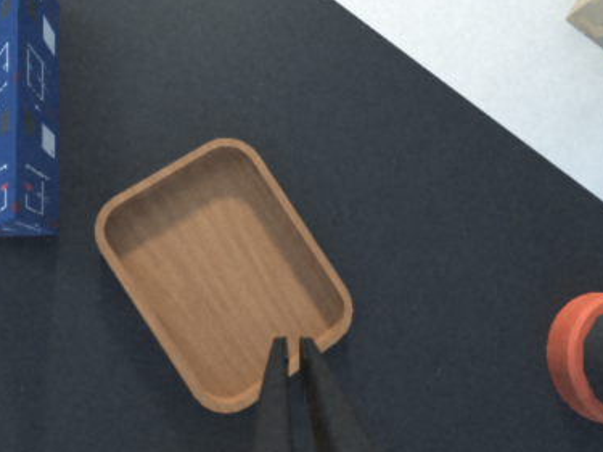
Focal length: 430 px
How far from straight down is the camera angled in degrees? 16°
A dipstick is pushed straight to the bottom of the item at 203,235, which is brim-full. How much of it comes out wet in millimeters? 14mm
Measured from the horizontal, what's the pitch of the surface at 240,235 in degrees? 0°
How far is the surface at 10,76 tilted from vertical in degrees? 39°
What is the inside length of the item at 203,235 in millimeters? 134mm
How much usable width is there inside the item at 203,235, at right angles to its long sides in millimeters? 100mm
